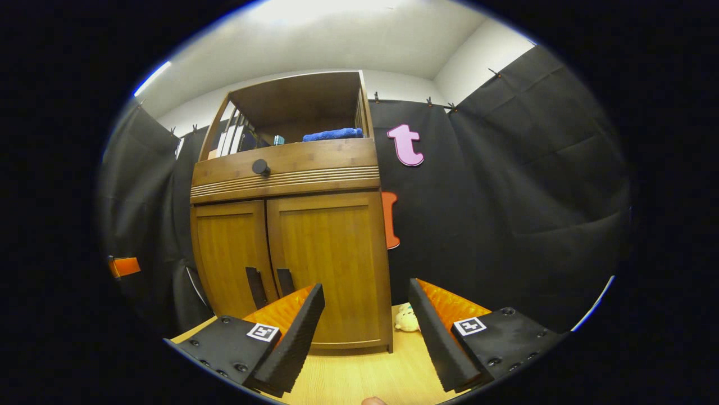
In camera coordinates, the small plush toy seen at (405,320) has a depth of 60.1 centimetres.
The camera is separated from the spot at pixel (229,156) by 40.5 centimetres.
Of the spot at pixel (455,309) and the spot at pixel (429,160), the camera is closer to the spot at pixel (455,309).
The 3D distance between the spot at pixel (455,309) and the small plush toy seen at (405,320) comes to 71.0 centimetres.
The distance between the lens and the spot at pixel (262,134) is 83.5 centimetres.
In camera coordinates, the spot at pixel (421,296) has a depth of 11.2 centimetres.
